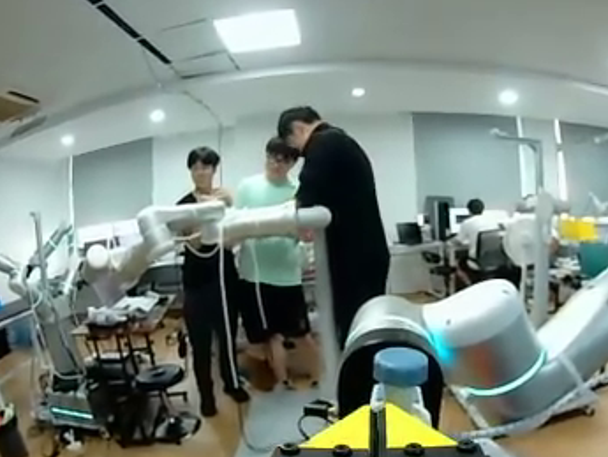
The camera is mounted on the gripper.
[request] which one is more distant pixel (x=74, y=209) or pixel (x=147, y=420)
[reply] pixel (x=74, y=209)
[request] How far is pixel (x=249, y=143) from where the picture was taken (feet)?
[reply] 16.1 ft
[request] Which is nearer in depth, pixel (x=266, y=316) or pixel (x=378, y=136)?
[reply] pixel (x=266, y=316)
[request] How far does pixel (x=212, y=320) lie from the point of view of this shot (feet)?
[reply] 7.2 ft
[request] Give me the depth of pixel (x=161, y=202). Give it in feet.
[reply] 16.7 ft
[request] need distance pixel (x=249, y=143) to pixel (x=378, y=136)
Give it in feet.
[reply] 5.8 ft
